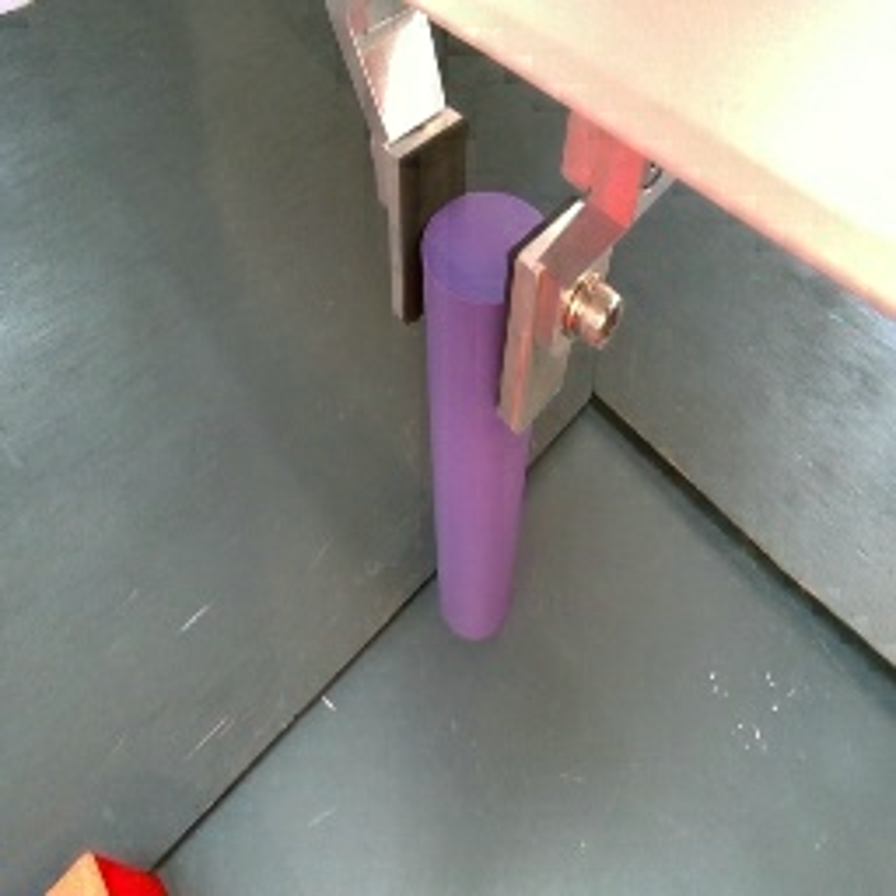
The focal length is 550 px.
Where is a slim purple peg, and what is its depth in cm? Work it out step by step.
Position in the image: (477, 463)
Edges: (459, 634), (484, 194)
Apparent size = √((484 − 459)² + (634 − 194)²) = 441 px
Physical size ≈ 14.7 cm
Depth = focal length × physical size ÷ apparent size = 550 × 14.7 ÷ 441 = 18.3 cm
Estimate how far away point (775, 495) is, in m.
0.248
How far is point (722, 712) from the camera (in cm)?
22.9
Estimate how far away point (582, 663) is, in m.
0.240
